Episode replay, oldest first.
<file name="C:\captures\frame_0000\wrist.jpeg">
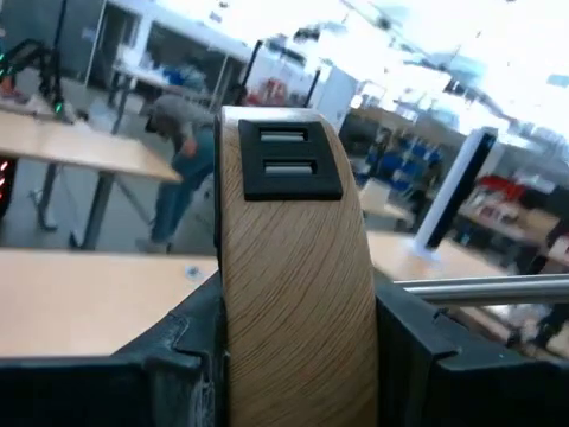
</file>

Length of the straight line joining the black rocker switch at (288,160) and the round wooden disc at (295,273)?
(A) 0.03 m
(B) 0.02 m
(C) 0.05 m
A
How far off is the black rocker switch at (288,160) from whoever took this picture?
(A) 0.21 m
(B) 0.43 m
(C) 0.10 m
C
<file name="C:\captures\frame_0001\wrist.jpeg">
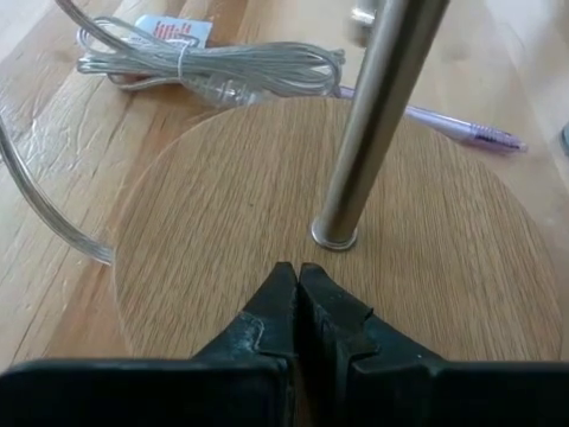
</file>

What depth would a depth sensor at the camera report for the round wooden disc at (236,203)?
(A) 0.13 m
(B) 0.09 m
A
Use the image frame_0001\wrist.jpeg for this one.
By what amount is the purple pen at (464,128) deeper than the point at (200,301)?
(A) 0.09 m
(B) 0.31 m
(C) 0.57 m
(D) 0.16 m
A
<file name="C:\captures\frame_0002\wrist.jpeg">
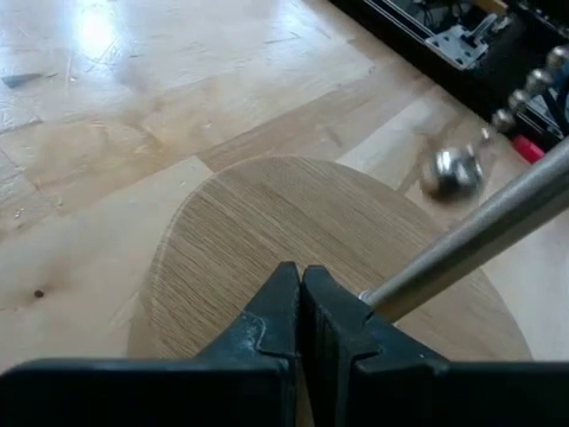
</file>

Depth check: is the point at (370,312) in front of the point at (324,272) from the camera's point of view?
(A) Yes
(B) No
A
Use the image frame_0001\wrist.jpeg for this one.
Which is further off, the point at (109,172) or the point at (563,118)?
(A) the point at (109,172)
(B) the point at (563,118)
B
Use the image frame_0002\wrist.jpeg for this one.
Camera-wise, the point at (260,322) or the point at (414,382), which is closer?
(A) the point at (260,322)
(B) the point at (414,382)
B
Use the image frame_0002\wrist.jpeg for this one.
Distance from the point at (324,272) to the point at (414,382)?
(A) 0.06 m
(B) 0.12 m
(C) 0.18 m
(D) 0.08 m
A
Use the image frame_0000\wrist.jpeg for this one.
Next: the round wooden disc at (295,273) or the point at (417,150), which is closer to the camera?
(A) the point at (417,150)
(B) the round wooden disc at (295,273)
B
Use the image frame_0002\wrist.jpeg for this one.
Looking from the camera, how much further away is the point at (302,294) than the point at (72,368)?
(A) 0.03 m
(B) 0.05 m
B
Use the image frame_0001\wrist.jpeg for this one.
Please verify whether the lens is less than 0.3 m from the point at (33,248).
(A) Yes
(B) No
A
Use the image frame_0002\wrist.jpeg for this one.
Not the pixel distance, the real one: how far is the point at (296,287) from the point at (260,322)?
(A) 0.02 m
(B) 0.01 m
A
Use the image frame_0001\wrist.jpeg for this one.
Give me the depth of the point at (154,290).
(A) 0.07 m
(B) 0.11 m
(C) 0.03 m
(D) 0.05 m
B
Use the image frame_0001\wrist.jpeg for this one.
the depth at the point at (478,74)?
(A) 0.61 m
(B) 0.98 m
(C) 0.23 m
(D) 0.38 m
C
